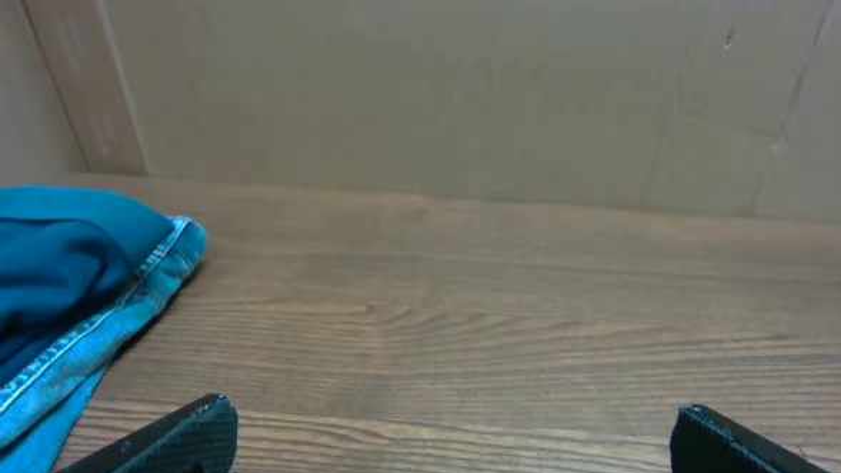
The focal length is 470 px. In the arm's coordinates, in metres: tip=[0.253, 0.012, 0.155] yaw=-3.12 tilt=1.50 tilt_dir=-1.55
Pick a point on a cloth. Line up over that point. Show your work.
Cloth: at (46, 395)
Going straight down, the gripper lands: below the image
Gap right in the image ≈ -0.233 m
Gap up in the image ≈ 0.127 m
Image right, in the arm's axes = (cos(yaw), sin(yaw)) = (cos(-3.12), sin(-3.12)) = (-1.000, -0.022)
Image up, in the arm's axes = (-sin(yaw), cos(yaw)) = (0.022, -1.000)
Move = gap right × image right + gap up × image up = -0.233 × (-1.000, -0.022) + 0.127 × (0.022, -1.000) = (0.236, -0.122) m
New position = tip + move = (0.253, 0.012) + (0.236, -0.122) = (0.489, -0.110) m
Length of the move = √(0.236² + (-0.122)²) = 0.266 m
Lined up before moving (within 0.02 m)? 0.266 ≥ 0.02, so no
